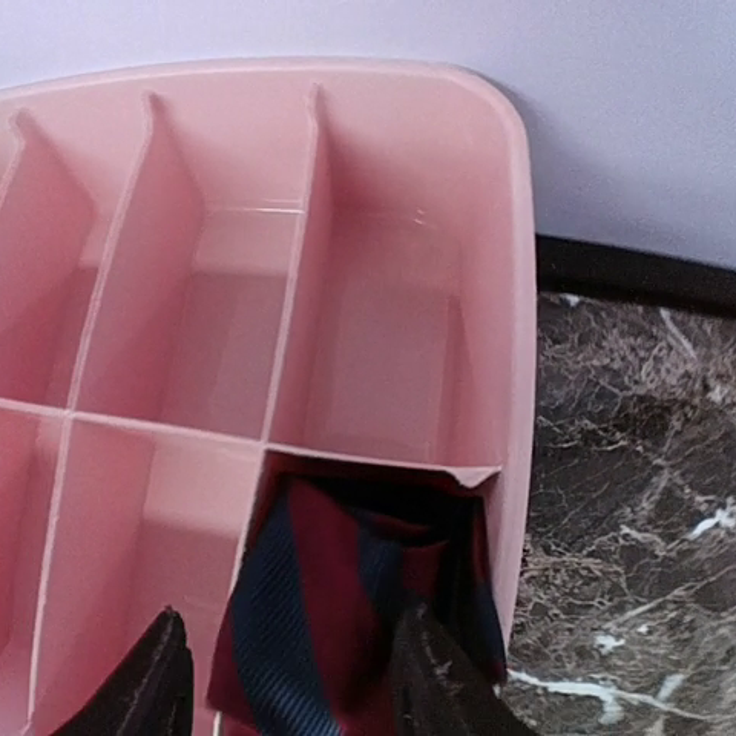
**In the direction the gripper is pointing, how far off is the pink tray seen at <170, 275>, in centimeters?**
13.2 cm.

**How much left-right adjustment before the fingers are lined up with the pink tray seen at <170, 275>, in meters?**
Left 0.047 m.

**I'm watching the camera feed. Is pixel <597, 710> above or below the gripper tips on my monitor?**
Below.

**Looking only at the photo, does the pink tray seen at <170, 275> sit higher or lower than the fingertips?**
Higher.

